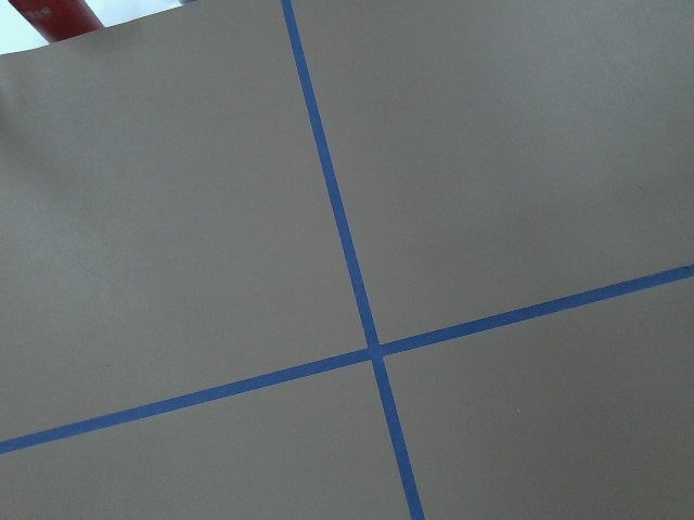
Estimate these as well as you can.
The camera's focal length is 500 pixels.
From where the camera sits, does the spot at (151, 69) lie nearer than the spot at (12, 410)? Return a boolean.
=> False
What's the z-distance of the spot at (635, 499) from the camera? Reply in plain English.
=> Its depth is about 372 mm.
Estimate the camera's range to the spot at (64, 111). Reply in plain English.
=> The depth is 506 mm.
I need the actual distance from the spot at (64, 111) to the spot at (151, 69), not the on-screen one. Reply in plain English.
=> Estimated: 96 mm.
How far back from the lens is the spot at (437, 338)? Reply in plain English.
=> It's 416 mm away.
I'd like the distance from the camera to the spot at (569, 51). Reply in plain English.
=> About 473 mm from the camera.
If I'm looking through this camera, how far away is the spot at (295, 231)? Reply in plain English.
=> It's roughly 451 mm from the lens.
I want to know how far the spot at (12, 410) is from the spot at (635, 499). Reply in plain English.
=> It's about 509 mm.
